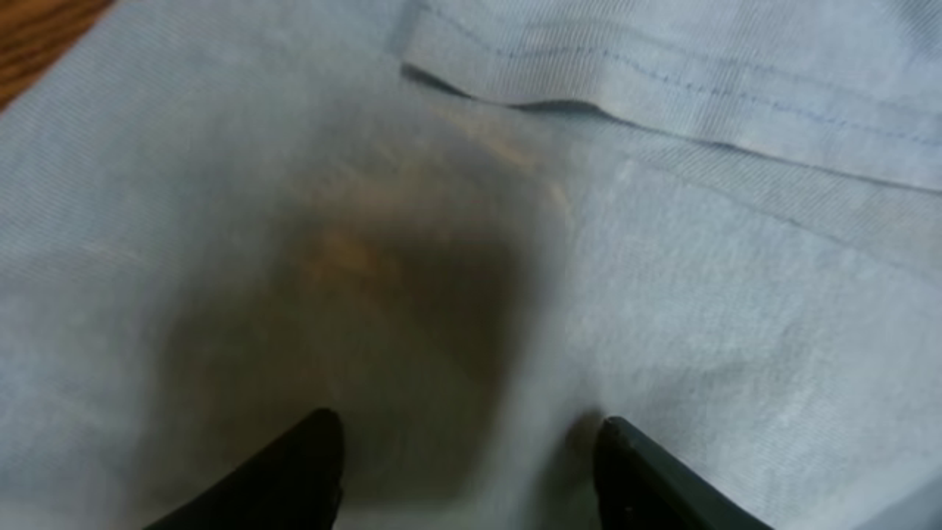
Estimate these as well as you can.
- quick one: wrist camera frame, up or down for the fingers to point at the grey garment @ x=305, y=234
Reply in plain English.
- Up in the wrist-cam view.
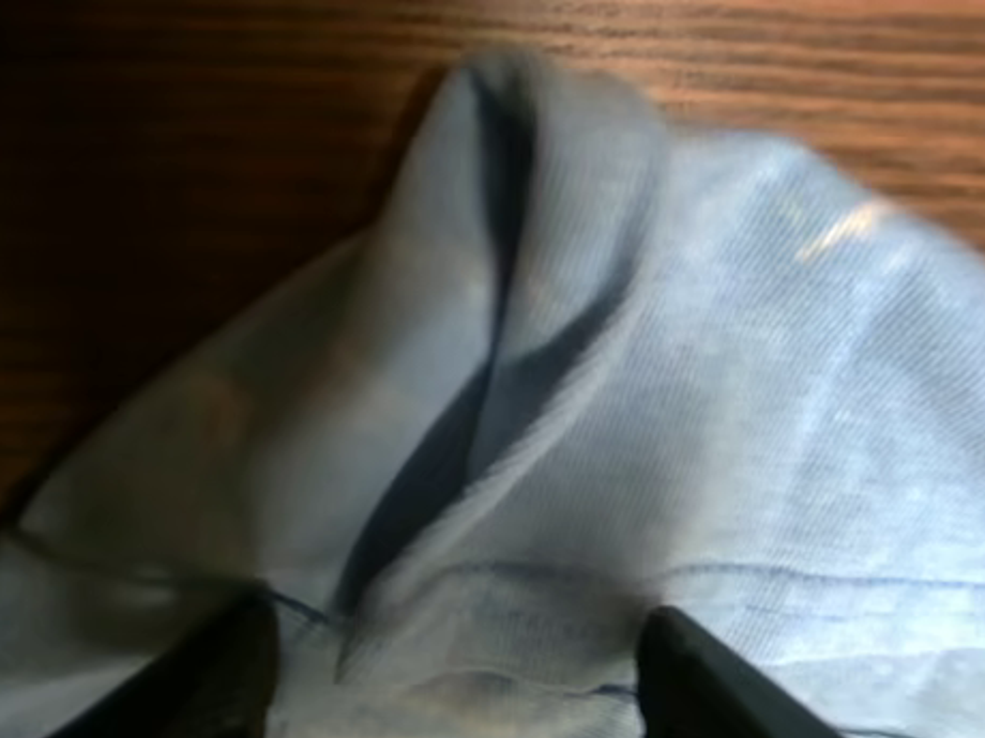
- quick one: wrist camera frame, up or down for the fingers to point at the blue cloth @ x=654, y=381
Reply in plain English.
- Up in the wrist-cam view.
